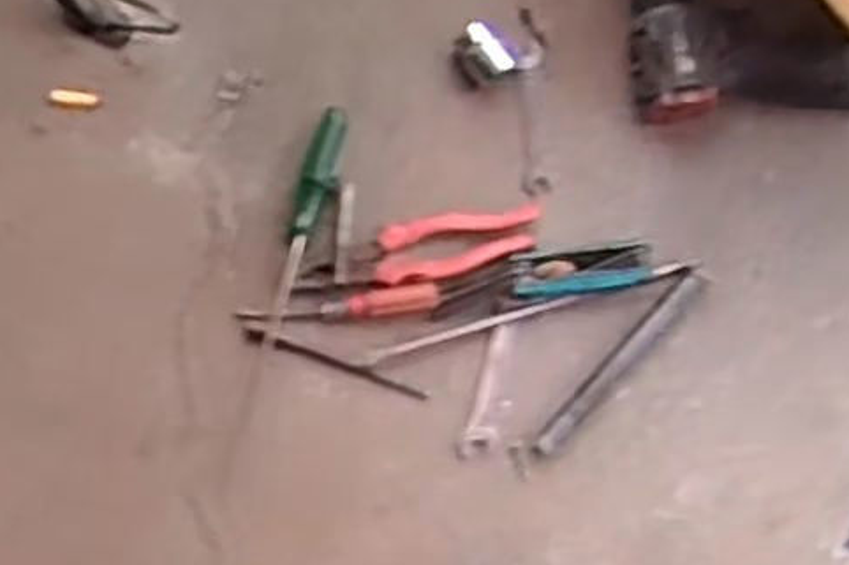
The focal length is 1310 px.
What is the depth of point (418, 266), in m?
0.953
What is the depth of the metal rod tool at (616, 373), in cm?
102.2
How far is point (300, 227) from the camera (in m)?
0.965
